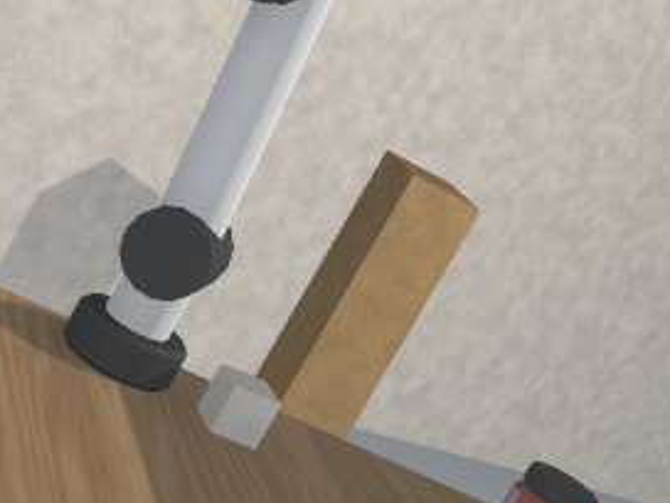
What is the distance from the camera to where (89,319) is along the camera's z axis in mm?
1206

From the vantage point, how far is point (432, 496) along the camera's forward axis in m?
1.367

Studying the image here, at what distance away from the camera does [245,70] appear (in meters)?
1.182

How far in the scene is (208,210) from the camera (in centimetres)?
119.9

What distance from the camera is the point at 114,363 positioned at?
1.199 meters
